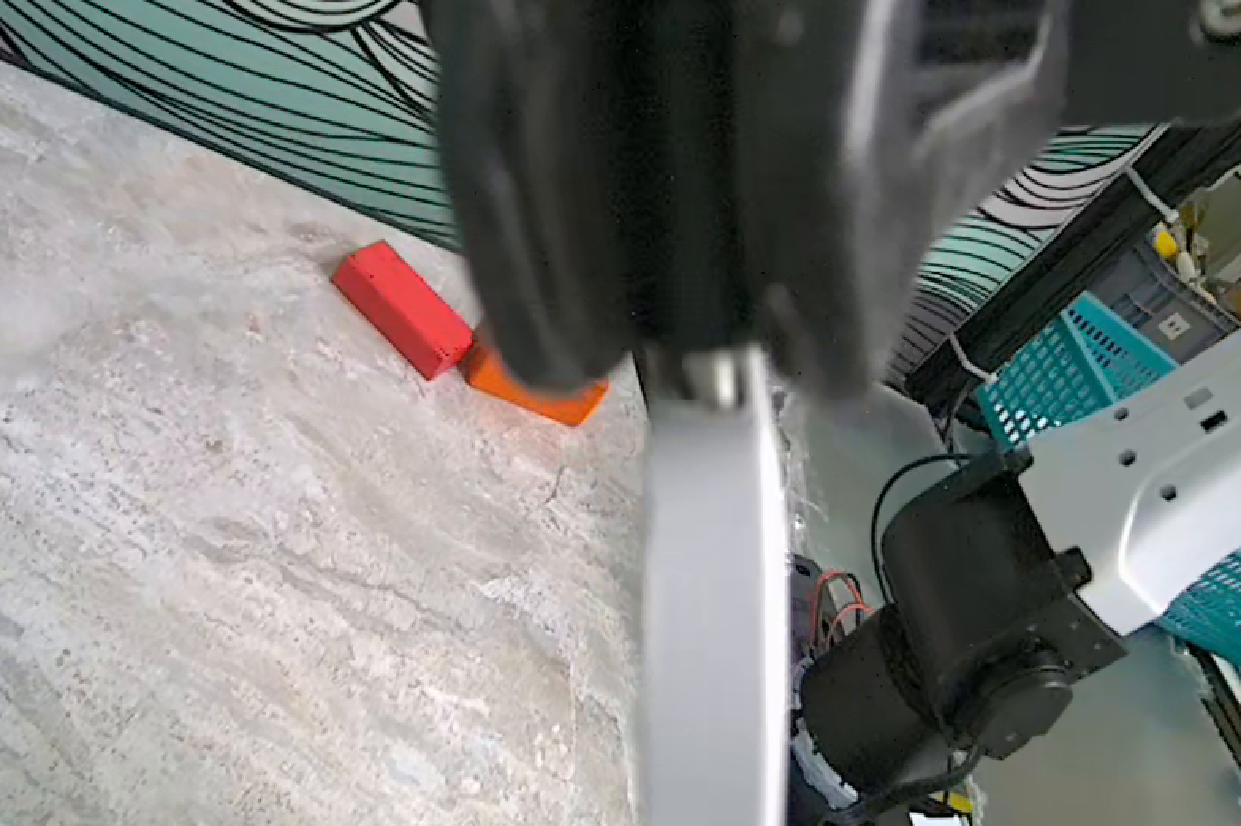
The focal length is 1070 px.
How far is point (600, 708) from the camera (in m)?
0.408
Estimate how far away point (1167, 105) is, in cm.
11.6
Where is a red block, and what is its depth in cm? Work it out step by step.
Pixel: (385, 288)
Opposite edges: (349, 254), (457, 362)
Size in pixels = sqrt((457 - 349)^2 + (362 - 254)^2) = 153 px
True size ≈ 6.3 cm
Depth = focal length * true size / size in pixels = 1070 * 6.3 / 153 = 44.1 cm
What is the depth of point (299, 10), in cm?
50.0
